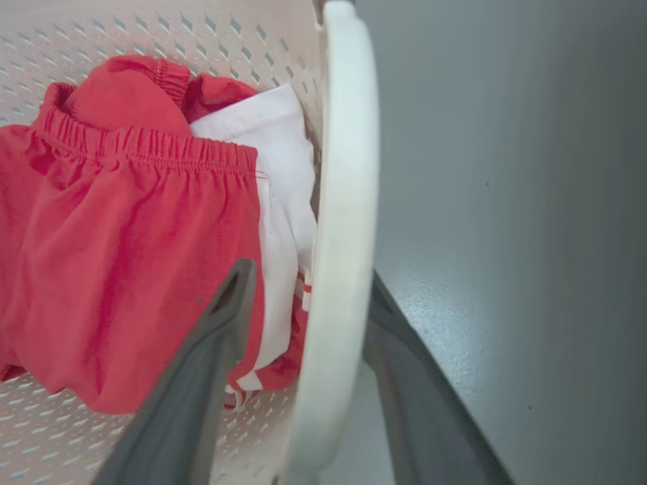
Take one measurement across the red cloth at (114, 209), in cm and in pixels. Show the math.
Actual size ≈ 17.1 cm
Edges: (97, 410), (127, 59)
Size in pixels = √((127 − 97)² + (410 − 59)²) = 352 px
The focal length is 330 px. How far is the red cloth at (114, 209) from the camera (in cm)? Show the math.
Distance from the camera = focal length × actual size / size in pixels = 330 × 17.1 / 352 = 16.0 cm
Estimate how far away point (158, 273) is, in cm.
14.8
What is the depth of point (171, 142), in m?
0.150
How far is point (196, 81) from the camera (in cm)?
17.6
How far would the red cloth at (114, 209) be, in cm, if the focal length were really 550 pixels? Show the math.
Distance from the camera = focal length × actual size / size in pixels = 550 × 17.1 / 352 = 26.7 cm
